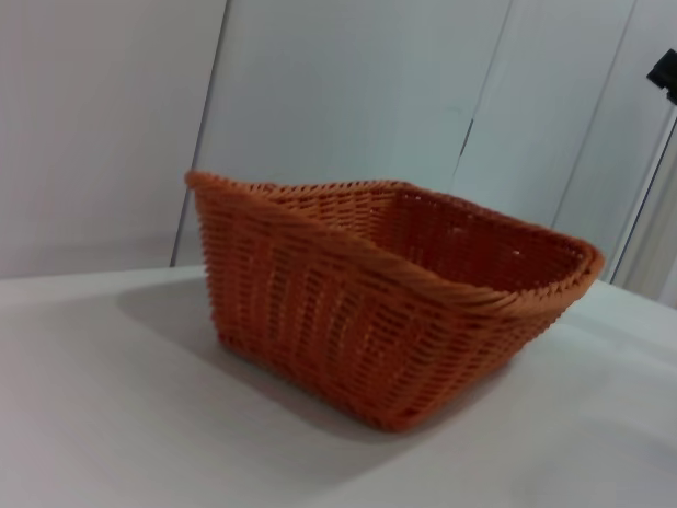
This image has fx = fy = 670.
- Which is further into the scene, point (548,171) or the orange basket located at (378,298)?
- Point (548,171)
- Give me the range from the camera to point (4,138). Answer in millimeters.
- ~391 millimeters
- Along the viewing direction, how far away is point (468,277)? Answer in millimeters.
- ~562 millimeters
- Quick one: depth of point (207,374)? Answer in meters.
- ~0.386 meters
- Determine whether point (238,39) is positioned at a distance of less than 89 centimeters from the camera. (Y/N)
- Y
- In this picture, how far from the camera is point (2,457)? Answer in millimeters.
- ~272 millimeters
